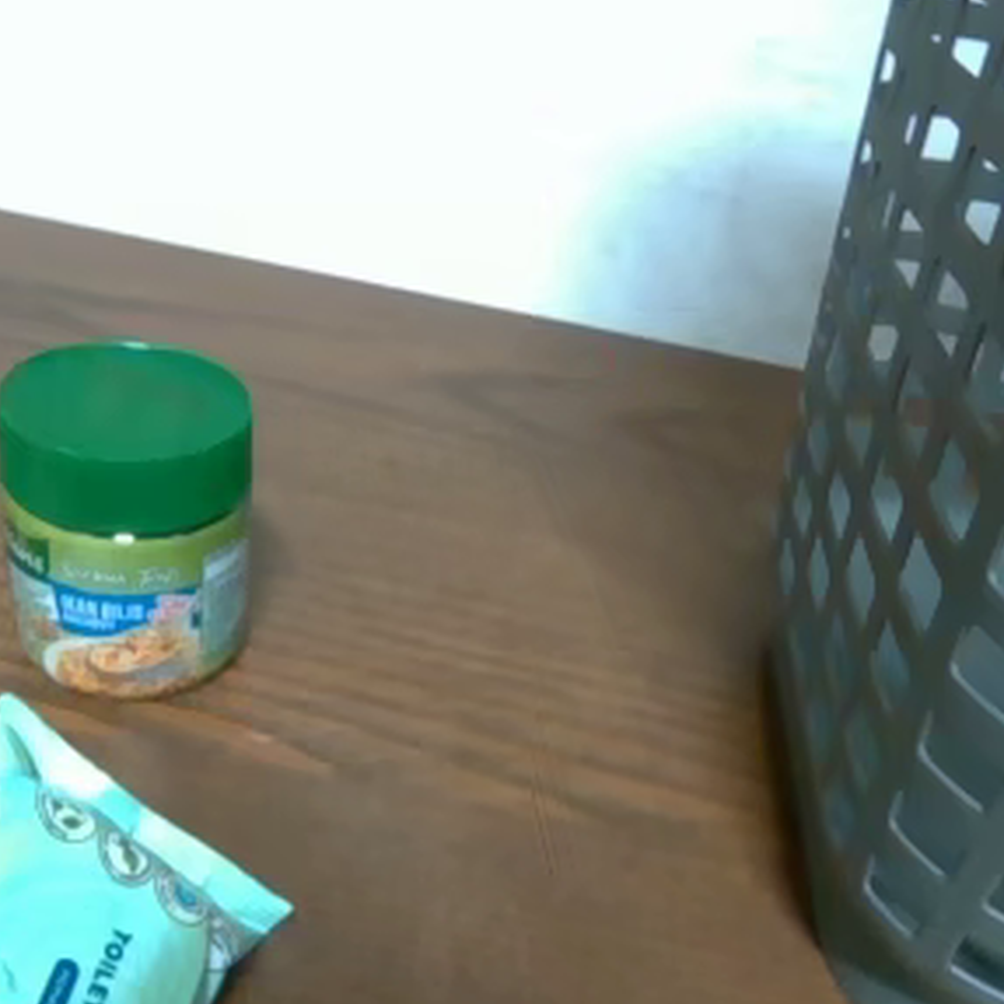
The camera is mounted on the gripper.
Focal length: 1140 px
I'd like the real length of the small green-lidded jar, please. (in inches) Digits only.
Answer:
3.9
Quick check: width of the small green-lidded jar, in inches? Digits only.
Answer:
2.3
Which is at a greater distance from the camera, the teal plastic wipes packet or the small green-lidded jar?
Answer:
small green-lidded jar
